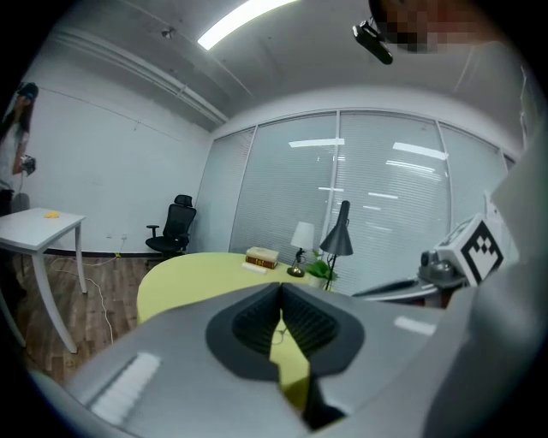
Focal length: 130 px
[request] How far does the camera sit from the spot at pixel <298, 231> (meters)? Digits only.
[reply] 0.892
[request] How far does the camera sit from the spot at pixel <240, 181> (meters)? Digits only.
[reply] 1.665
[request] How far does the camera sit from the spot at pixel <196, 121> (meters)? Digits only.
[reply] 1.982
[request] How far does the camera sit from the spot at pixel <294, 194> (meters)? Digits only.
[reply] 1.268
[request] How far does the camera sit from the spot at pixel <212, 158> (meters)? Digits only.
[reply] 2.142
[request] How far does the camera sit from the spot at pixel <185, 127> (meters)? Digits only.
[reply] 1.837
